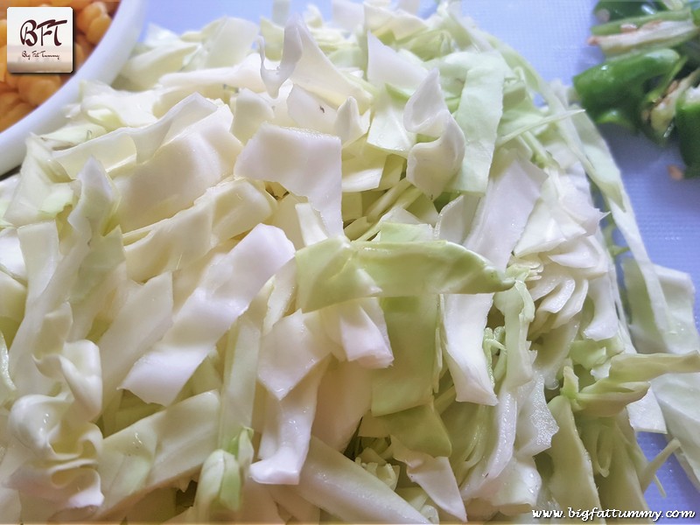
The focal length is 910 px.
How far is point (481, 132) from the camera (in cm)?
14.8
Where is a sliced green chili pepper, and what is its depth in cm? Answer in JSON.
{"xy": [626, 86], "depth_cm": 18.4}
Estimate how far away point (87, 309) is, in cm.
13.1
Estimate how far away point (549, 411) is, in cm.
14.2
